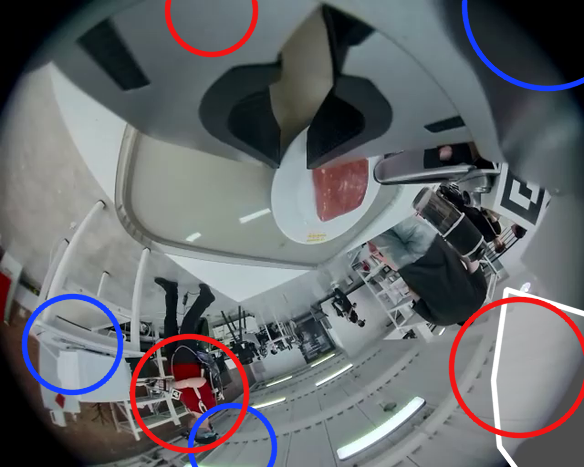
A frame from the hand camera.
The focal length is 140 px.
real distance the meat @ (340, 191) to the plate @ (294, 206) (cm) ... 5.0
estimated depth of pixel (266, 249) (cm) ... 19.3
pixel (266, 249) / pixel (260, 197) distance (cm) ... 8.5
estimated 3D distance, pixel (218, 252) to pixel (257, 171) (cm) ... 10.8
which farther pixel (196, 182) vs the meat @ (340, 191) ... meat @ (340, 191)
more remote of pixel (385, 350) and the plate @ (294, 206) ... pixel (385, 350)
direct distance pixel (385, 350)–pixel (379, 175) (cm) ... 547.2
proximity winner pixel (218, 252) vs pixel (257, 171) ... pixel (257, 171)
